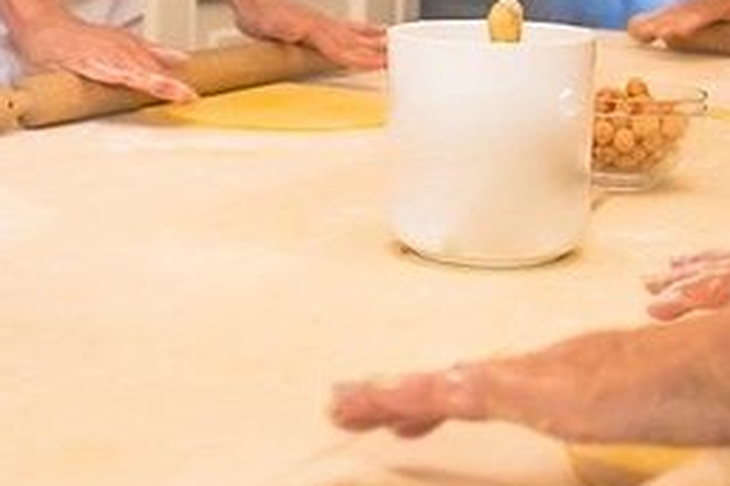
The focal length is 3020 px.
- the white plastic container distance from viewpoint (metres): 1.95
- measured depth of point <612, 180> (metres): 2.21
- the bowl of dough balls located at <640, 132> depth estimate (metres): 2.18
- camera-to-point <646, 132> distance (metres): 2.18
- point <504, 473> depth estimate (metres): 1.59
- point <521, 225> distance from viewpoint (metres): 1.97
